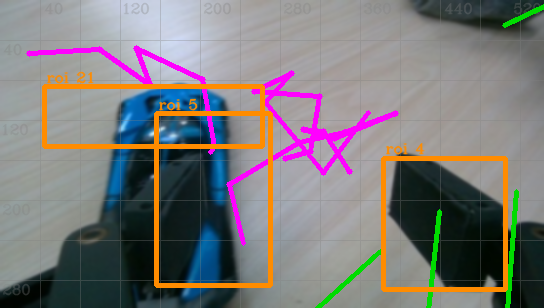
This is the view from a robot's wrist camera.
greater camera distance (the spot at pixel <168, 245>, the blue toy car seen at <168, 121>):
the blue toy car seen at <168, 121>
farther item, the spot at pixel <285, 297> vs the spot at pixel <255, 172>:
the spot at pixel <255, 172>
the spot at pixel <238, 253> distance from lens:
0.158 metres
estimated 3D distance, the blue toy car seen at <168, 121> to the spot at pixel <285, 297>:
0.120 metres
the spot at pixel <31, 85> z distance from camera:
0.201 metres
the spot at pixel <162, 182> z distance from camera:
0.075 metres
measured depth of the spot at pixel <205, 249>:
0.129 metres
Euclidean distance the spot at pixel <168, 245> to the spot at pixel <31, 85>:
0.216 metres
